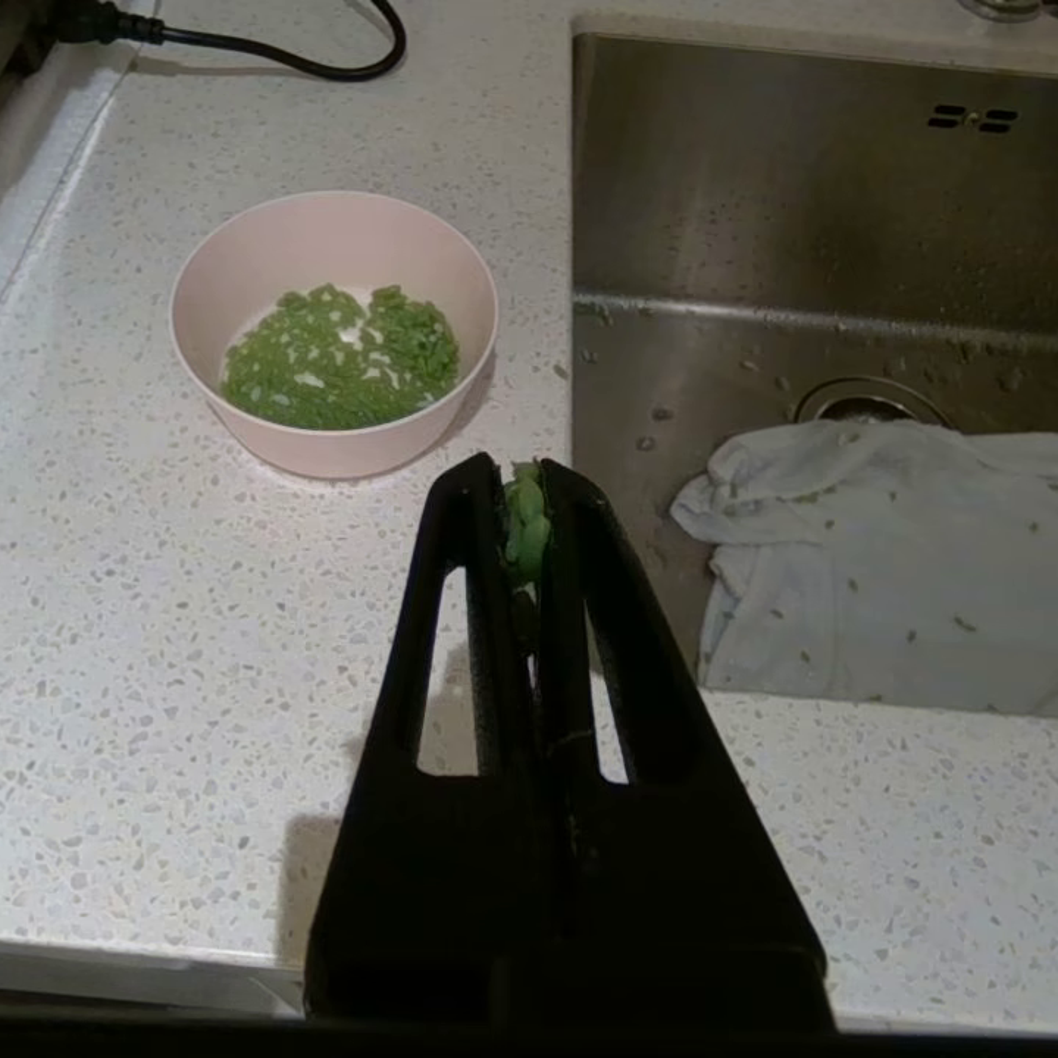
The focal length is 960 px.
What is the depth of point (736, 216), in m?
0.59
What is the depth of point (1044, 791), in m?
0.29
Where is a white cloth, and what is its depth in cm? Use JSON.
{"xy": [961, 570], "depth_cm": 55.3}
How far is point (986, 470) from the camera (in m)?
0.58
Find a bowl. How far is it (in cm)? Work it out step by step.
Pixel: (354, 240)
Endpoints: (174, 335), (494, 335)
Span in pixels = 494 - 174 = 320 px
True span ~ 11.5 cm
Distance from the camera = focal length * true span / span in pixels = 960 * 11.5 / 320 = 34.5 cm
